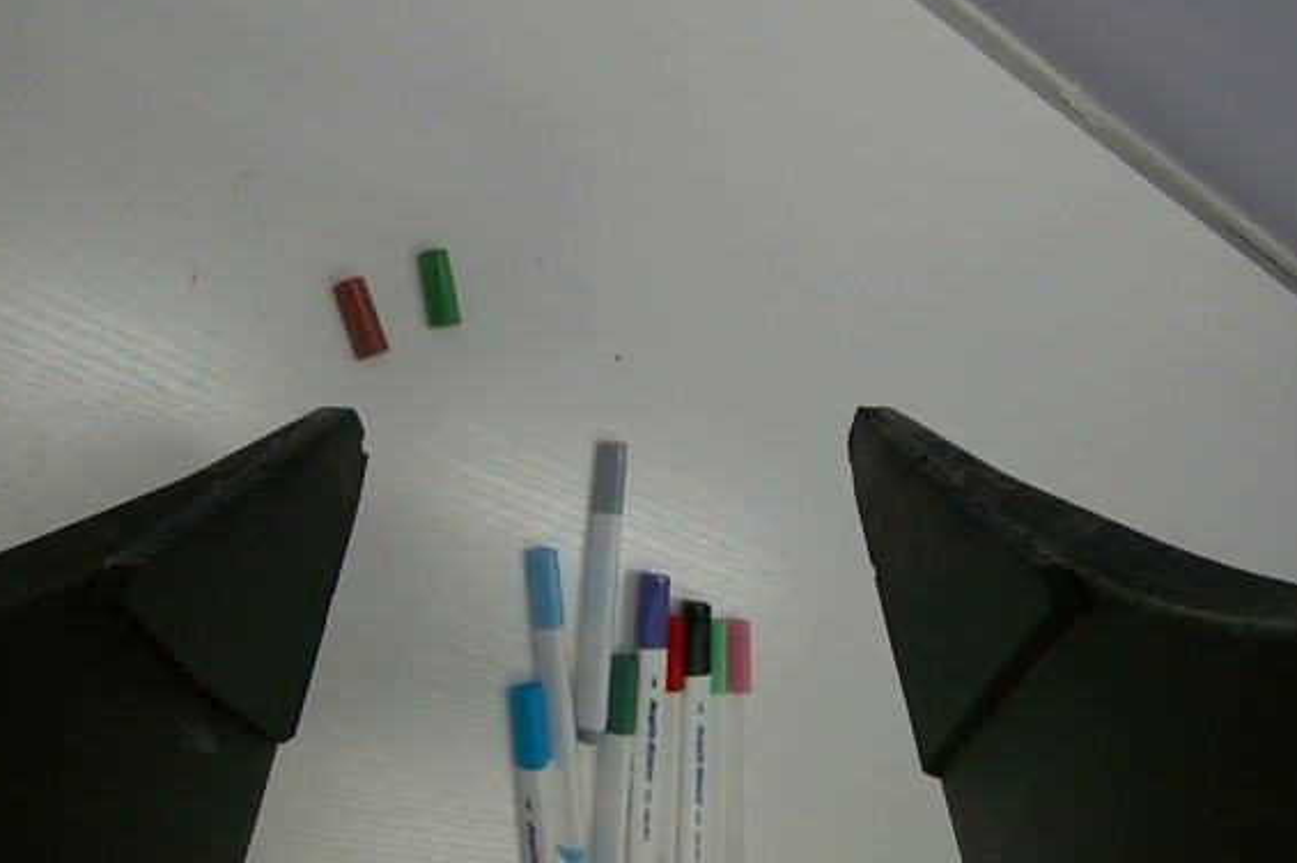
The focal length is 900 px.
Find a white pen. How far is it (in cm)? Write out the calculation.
Pixel: (604, 524)
Edge pixels: (586, 742), (611, 445)
Apparent span = sqrt((611 - 586)^2 + (742 - 445)^2) = 298 px
Actual span: about 11.9 cm
Distance from the camera = focal length * actual span / apparent span = 900 * 11.9 / 298 = 35.9 cm
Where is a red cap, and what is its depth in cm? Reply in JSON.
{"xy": [676, 623], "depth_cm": 38.3}
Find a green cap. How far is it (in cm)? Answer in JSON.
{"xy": [625, 666], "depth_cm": 36.9}
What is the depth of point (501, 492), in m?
0.360
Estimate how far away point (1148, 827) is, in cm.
6.9
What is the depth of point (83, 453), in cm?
29.3
